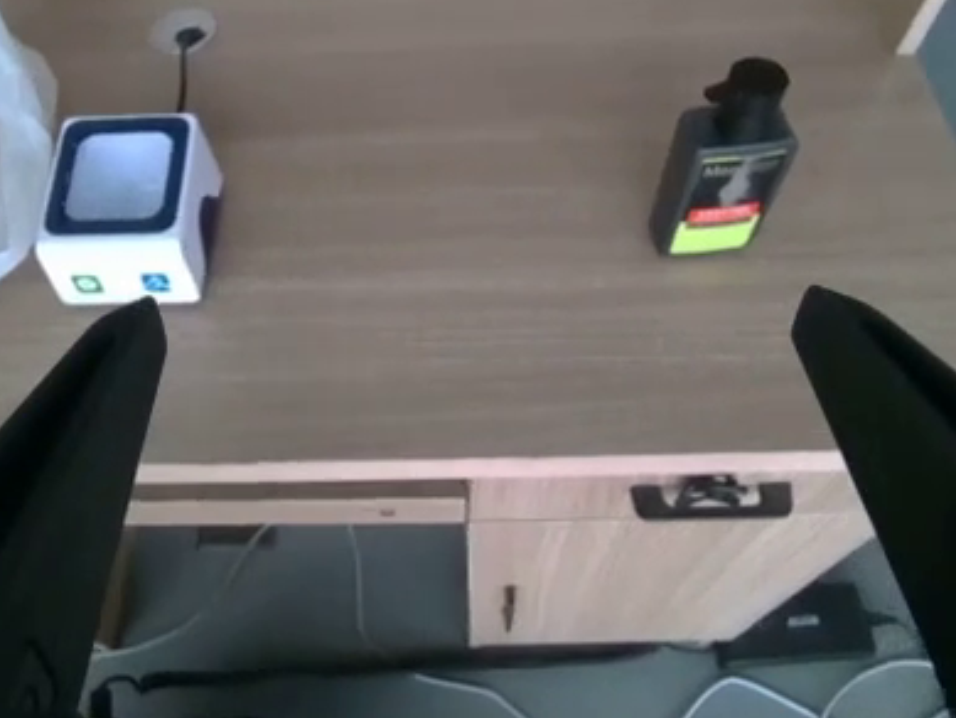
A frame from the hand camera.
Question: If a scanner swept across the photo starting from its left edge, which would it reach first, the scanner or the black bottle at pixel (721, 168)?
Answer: The scanner

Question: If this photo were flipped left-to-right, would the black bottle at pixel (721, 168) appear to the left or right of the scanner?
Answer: Left

